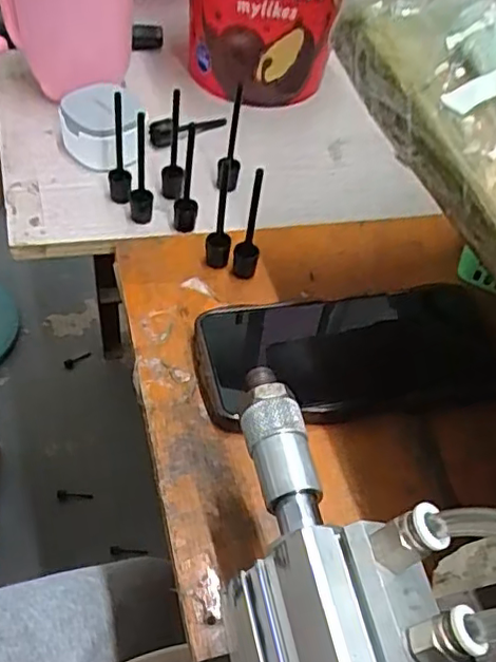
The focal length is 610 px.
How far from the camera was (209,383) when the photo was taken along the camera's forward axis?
331mm

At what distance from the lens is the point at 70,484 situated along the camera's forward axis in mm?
1061

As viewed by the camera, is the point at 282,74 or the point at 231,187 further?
the point at 282,74

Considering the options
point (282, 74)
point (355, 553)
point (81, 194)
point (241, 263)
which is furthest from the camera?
point (282, 74)

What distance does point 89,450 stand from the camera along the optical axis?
1115 millimetres

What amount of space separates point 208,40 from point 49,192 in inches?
6.67

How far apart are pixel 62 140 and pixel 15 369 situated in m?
0.85

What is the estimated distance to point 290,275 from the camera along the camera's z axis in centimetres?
40.7

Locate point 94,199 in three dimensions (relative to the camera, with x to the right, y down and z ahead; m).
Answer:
(-0.105, -0.078, 0.447)

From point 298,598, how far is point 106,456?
3.246 ft

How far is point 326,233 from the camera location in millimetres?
439

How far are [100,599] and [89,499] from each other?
66.1 cm

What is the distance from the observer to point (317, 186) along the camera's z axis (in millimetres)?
482

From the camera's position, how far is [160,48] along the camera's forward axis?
583 millimetres

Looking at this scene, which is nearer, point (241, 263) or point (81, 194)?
point (241, 263)

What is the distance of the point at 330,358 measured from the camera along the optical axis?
1.681 feet

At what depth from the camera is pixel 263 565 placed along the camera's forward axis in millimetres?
192

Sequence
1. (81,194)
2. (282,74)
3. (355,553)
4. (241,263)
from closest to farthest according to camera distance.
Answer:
(355,553)
(241,263)
(81,194)
(282,74)

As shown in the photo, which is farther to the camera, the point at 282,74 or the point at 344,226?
the point at 282,74

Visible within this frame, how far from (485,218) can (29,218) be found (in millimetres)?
286

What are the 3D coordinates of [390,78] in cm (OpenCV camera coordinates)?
(5.5, -9.2, 29.6)

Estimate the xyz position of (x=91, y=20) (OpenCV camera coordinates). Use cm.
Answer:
(-11.4, -20.1, 50.7)

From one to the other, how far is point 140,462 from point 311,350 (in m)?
0.68
